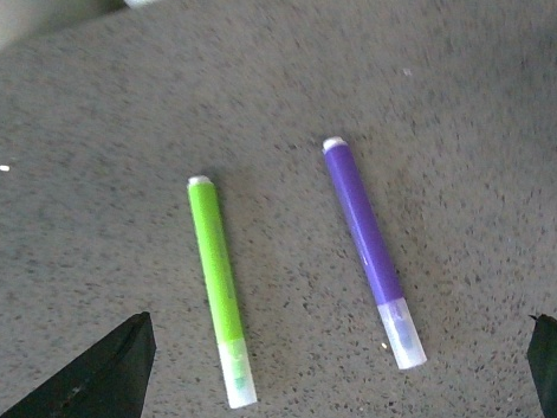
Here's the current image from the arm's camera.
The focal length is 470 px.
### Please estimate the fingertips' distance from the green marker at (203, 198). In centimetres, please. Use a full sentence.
The gap between the jaw tips and the green marker is about 18.7 centimetres.

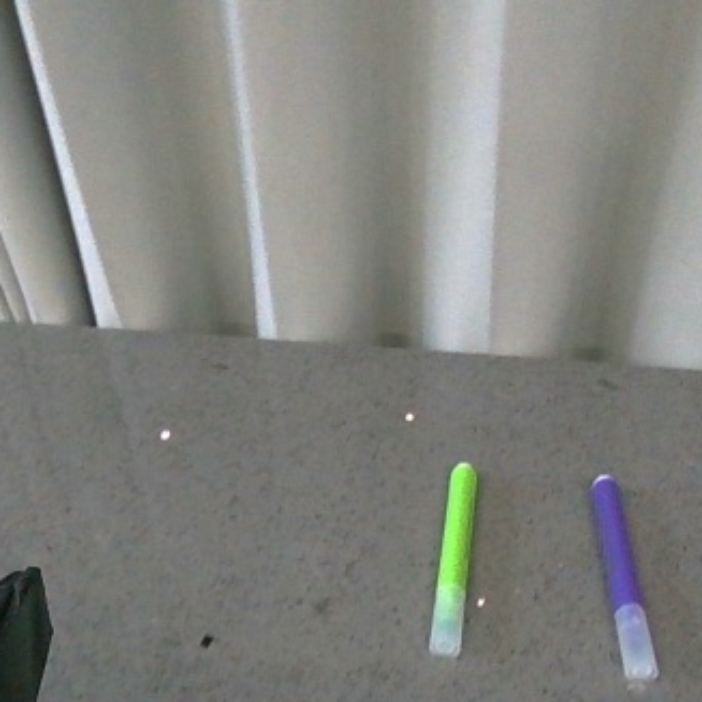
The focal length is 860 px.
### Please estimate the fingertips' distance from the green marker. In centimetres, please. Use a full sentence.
The gap between the jaw tips and the green marker is about 35.1 centimetres.

